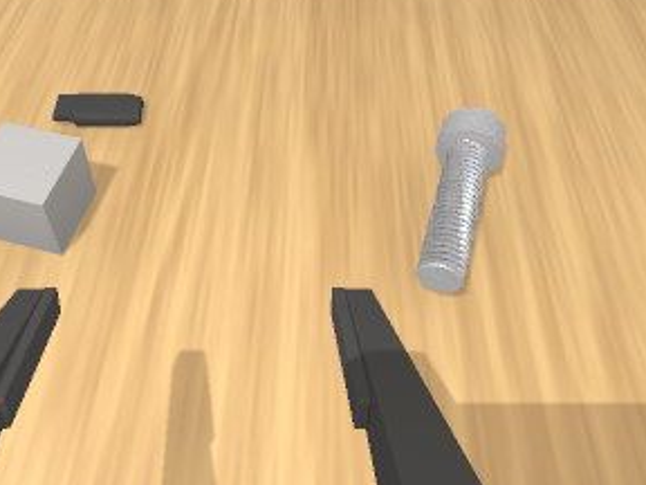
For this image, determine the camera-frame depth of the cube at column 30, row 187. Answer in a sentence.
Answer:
In this image, the depth of the cube at column 30, row 187 is roughly 18.5 centimeters.
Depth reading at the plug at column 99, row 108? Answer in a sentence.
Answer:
Measured from the camera, the plug at column 99, row 108 is 23.9 centimeters away.
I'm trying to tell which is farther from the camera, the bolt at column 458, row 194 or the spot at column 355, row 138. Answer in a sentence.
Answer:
Of the pair the bolt at column 458, row 194 and the spot at column 355, row 138, the one farther out is the spot at column 355, row 138.
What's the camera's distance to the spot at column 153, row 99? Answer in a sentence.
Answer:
The camera's distance to the spot at column 153, row 99 comes out to 25.6 centimeters.
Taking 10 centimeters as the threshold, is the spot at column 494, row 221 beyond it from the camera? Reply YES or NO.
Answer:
YES.
